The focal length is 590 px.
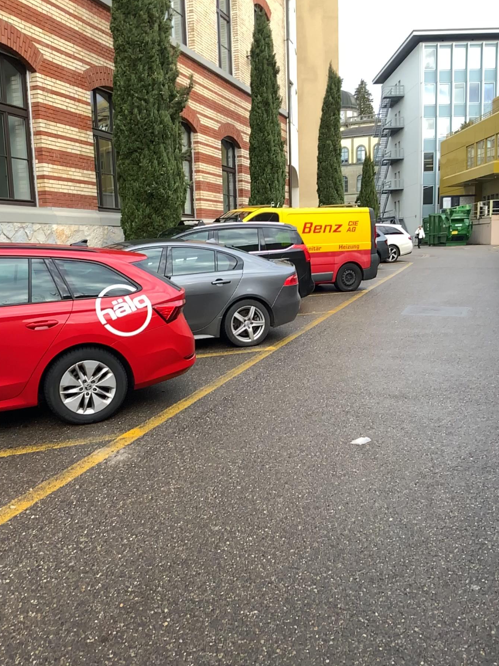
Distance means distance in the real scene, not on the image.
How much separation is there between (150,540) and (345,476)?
4.32 feet

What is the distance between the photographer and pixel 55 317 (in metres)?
4.57

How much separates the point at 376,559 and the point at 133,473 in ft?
5.51

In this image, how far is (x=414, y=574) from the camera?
8.71ft

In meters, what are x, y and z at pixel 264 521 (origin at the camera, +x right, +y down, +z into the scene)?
(0.08, 1.01, 3.17)

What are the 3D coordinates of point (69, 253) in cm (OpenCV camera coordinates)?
(-147, -65, 485)

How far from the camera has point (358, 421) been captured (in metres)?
4.65

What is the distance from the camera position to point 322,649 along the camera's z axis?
2.20 m

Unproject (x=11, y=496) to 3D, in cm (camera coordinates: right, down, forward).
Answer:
(-140, 96, 348)

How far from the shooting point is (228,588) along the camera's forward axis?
259 cm

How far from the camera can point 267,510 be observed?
10.8ft

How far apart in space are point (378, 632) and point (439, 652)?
23 centimetres

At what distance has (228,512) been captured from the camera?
3.27m

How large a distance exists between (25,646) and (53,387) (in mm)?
2557

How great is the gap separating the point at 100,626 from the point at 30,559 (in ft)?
2.09

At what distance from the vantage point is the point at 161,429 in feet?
15.0

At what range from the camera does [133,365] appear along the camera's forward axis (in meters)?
4.89

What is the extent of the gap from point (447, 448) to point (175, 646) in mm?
2509
